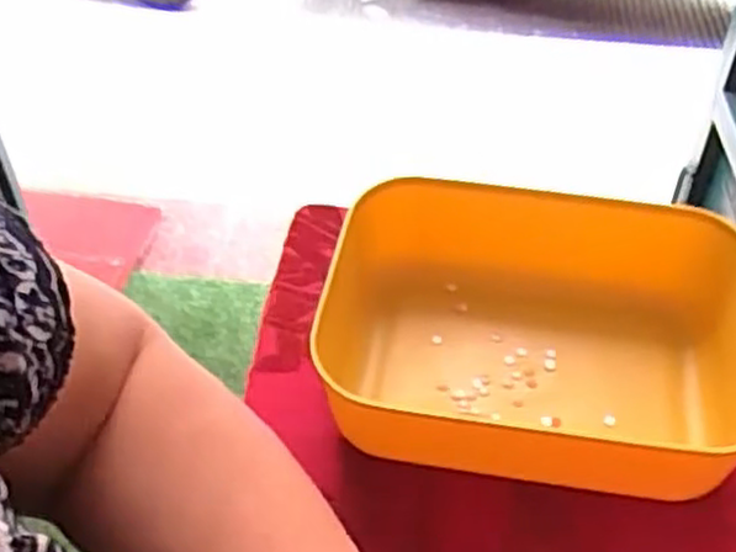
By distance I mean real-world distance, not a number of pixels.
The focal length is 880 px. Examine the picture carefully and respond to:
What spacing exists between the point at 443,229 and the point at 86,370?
0.628 ft

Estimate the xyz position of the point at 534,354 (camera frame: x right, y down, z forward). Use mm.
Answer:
(82, 38, 430)

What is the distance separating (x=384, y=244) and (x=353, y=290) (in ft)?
0.093

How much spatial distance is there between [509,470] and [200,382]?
0.443 feet

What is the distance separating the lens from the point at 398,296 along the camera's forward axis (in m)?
0.452

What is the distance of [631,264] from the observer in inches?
17.30

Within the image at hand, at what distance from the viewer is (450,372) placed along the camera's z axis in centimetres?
43.1

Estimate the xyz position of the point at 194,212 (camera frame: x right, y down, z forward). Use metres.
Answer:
(-0.353, -0.129, 1.796)

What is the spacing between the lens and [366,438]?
372 millimetres

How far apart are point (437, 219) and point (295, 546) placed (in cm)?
19.5

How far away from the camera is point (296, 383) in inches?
16.54

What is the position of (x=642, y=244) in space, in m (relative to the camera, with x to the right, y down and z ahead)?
(0.136, -0.016, 0.431)

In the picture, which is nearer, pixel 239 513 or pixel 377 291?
pixel 239 513

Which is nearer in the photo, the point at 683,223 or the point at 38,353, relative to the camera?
the point at 38,353

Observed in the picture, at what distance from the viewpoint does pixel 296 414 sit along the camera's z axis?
41.9 cm

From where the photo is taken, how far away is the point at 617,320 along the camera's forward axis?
17.48 inches

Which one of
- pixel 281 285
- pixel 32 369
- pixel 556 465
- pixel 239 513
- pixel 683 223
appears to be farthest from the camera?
pixel 281 285

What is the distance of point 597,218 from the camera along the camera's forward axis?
43.2 cm

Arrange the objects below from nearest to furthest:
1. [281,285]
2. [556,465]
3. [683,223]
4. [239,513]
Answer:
1. [239,513]
2. [556,465]
3. [683,223]
4. [281,285]

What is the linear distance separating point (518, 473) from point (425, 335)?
0.306 feet

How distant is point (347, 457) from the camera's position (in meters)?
0.412
